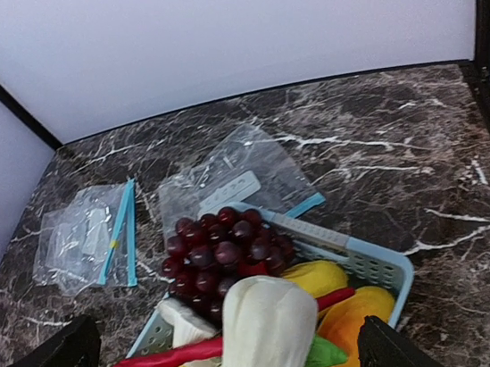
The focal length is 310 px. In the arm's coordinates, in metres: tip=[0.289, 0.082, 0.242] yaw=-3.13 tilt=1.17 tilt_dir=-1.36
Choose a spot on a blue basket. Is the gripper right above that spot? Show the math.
Blue basket: at (370, 264)
Going straight down, the gripper lands at: (296, 358)
Offset right in the image ≈ 0.057 m
Offset up in the image ≈ 0.078 m
Image right, in the arm's axes = (cos(yaw), sin(yaw)) = (cos(-3.13), sin(-3.13)) = (-1.000, -0.012)
Image up, in the arm's axes = (-sin(yaw), cos(yaw)) = (0.012, -1.000)
Move = offset right × image right + offset up × image up = 0.057 × (-1.000, -0.012) + 0.078 × (0.012, -1.000) = (-0.056, -0.079) m
Target = tip + move = (0.289, 0.082) + (-0.056, -0.079) = (0.233, 0.003) m
Length of the move = √((-0.056)² + (-0.079)²) = 0.097 m
Lined up (within 0.02 m)? 0.097 ≥ 0.02, so no
